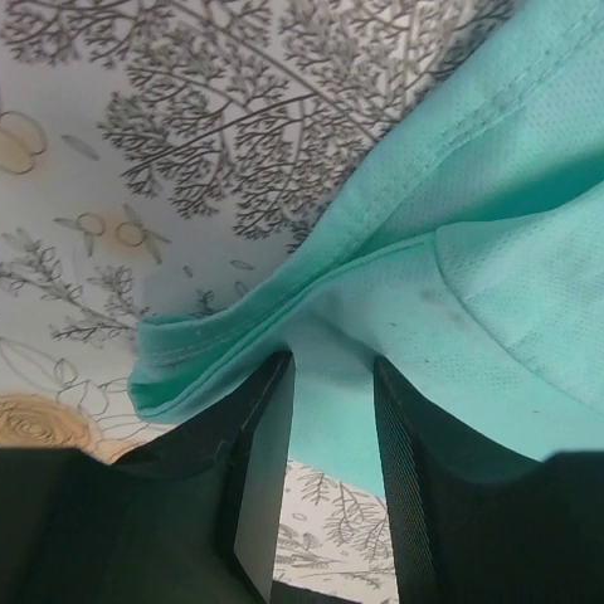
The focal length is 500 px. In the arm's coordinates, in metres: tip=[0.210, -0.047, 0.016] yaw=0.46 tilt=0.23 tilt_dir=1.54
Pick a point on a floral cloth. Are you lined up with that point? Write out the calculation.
Floral cloth: at (144, 154)
Spot straight below the gripper: (327, 357)
Offset right in the image ~ -0.040 m
Offset up in the image ~ 0.066 m
Image right, in the arm's axes = (cos(yaw), sin(yaw)) = (cos(0.46), sin(0.46)) = (0.896, 0.444)
Image up, in the arm's axes = (-sin(yaw), cos(yaw)) = (-0.444, 0.896)
Move = offset right * image right + offset up * image up = -0.040 * (0.896, 0.444) + 0.066 * (-0.444, 0.896) = (-0.065, 0.041) m
Target = tip + move = (0.210, -0.047) + (-0.065, 0.041) = (0.145, -0.006) m
Length of the move = sqrt((-0.065)**2 + 0.041**2) = 0.077 m
Lined up (within 0.02 m)? 0.077 >= 0.02, so no
